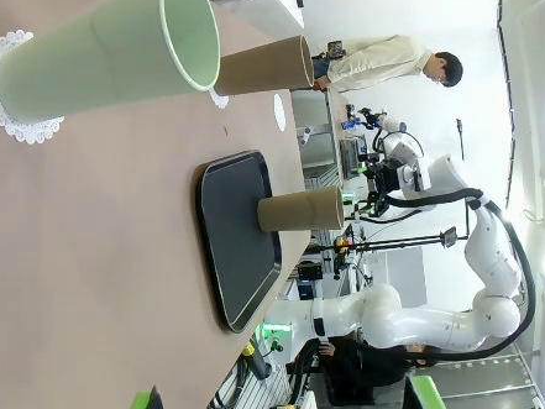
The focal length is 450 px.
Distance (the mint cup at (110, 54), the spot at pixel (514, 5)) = 4.07 metres
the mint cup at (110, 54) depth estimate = 0.25 metres
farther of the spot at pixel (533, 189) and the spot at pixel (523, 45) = the spot at pixel (533, 189)
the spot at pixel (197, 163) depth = 0.63 metres
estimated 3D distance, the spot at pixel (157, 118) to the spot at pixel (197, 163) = 0.11 metres
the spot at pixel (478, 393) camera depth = 3.80 metres
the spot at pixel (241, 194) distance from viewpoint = 0.79 metres
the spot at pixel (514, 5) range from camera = 3.25 metres
